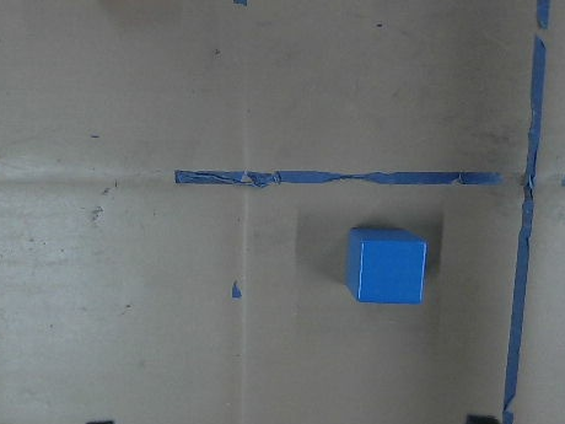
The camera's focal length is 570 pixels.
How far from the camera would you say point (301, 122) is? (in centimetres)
46.0 cm
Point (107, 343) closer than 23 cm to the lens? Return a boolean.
False
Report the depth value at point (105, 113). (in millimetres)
448 mm
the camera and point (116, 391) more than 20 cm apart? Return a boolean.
True
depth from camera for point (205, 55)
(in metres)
0.447 m
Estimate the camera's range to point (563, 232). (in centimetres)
48.8 cm
